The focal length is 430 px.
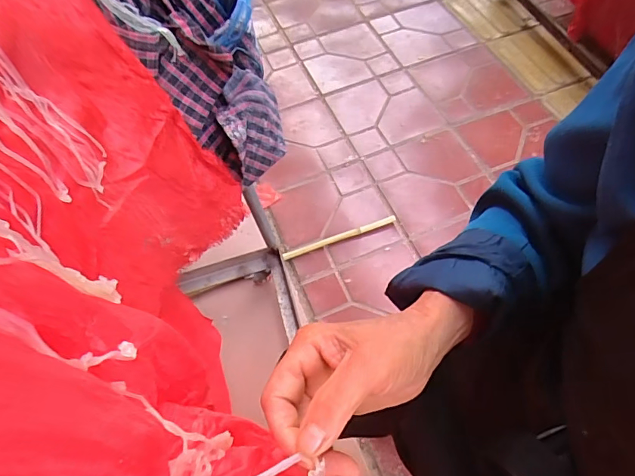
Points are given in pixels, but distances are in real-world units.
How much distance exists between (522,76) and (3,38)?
1.58 metres

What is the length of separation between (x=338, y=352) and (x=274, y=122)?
0.33 meters

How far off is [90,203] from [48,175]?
51 mm

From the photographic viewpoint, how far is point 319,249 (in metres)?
1.16

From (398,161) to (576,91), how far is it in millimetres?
704

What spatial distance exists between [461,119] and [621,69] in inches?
46.13

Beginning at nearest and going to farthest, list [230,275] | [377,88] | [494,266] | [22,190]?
[22,190] < [494,266] < [230,275] < [377,88]

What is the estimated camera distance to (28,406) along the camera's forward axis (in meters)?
0.15

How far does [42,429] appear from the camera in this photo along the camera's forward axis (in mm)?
145

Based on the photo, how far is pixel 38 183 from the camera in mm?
287

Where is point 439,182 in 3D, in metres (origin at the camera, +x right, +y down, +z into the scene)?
(0.354, -0.161, 1.241)

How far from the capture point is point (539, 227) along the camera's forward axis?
0.33 meters

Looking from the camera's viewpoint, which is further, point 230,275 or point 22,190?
point 230,275

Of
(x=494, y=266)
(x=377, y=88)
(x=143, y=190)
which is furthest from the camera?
(x=377, y=88)

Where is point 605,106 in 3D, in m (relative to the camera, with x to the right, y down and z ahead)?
(0.184, -0.084, 0.269)

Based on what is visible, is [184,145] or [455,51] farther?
[455,51]

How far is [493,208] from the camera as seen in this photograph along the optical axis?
369 millimetres

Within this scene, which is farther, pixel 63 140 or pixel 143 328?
pixel 63 140

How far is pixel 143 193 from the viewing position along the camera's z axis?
40.4cm

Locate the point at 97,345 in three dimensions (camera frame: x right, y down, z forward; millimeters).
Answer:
(-115, 57, 234)

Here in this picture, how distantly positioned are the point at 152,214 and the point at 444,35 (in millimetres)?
1591

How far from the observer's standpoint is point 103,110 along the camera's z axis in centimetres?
36.3

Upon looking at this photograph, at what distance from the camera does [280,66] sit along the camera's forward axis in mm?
1579
